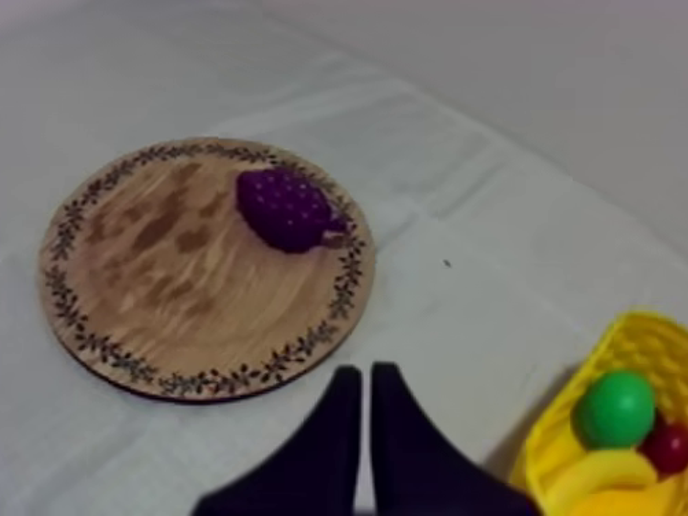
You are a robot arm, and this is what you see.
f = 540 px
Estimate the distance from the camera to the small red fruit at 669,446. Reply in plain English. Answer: It's about 0.358 m away.
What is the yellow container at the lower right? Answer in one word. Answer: Basket
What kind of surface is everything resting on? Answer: A white cloth-like surface
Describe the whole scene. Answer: A round wooden board with a dark leafy border sits on a white surface, with a purple toy fruit near its upper right edge. At the lower right is a yellow basket holding green, red and yellow items. Two dark gripper fingers reach in from the bottom of the view.
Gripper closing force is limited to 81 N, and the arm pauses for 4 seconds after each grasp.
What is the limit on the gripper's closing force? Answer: 81 N
